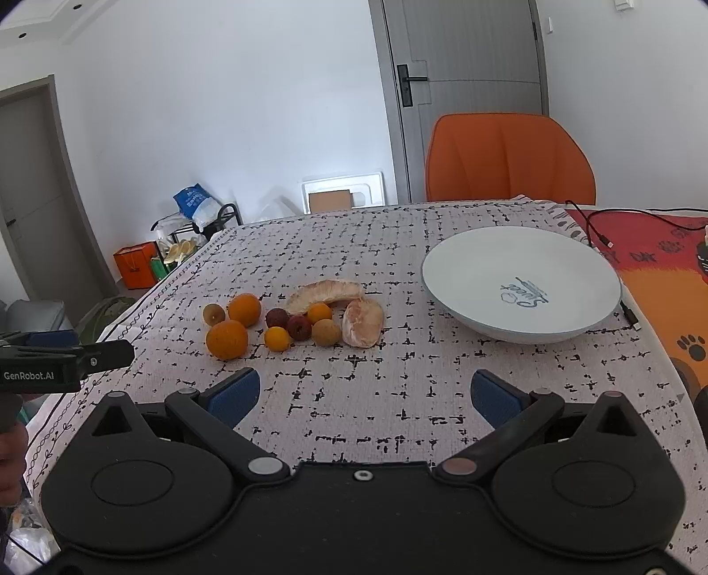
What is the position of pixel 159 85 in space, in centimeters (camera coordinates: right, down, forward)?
(-129.8, -131.2, 148.7)

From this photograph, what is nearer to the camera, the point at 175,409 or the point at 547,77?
the point at 175,409

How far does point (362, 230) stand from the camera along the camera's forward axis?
515 millimetres

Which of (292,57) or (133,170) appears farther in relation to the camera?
(133,170)

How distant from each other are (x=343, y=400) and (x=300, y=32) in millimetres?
1836

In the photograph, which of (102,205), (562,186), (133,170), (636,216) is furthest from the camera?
(102,205)

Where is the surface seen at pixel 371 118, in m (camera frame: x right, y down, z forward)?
(0.041, -0.908, 1.563)

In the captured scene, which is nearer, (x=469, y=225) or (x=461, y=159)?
(x=469, y=225)

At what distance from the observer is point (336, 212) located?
62.1 centimetres

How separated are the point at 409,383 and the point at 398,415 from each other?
0.031m

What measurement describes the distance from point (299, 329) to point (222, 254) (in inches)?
12.56

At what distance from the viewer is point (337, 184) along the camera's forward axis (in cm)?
176.6

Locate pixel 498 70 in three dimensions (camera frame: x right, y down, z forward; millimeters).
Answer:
(686, -1134, 1303)

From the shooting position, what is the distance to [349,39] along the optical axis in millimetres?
1329

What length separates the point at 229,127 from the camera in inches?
65.05

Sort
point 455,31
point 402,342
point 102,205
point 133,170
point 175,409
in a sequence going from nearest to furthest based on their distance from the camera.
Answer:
1. point 175,409
2. point 402,342
3. point 455,31
4. point 133,170
5. point 102,205

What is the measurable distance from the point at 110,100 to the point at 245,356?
8.221 feet

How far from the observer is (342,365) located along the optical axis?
0.912 feet

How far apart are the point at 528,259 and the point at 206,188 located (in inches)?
80.37

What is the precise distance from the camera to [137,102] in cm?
154.0

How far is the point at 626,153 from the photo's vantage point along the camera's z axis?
2.601ft

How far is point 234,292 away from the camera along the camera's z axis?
401 millimetres

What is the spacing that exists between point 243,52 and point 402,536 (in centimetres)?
204.4
